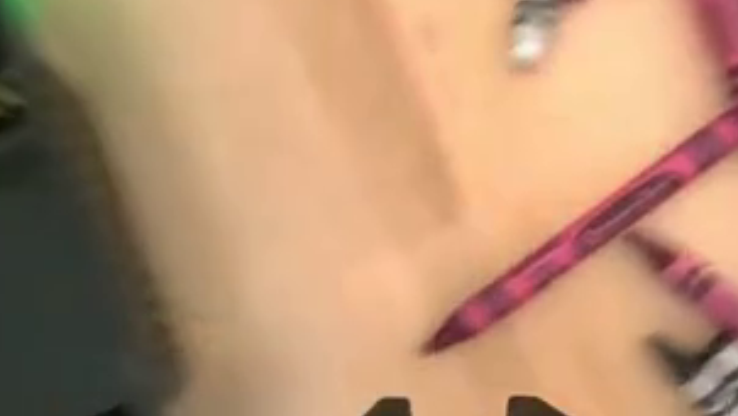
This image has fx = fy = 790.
Looking through the camera, the dark maroon wax crayon at (602, 226) is about 18.7 centimetres away.
From the camera's viewpoint, the farther of point (186, 143) and point (614, 346) is point (186, 143).
From where the picture was taken, point (729, 356) is about 17.6 centimetres away.
The distance between the lens and point (448, 285) is 19.7 centimetres.
In this image, the depth of point (541, 89) is roughly 19.8 centimetres.
Along the camera's viewing axis, point (262, 187) is 21.0 centimetres out.
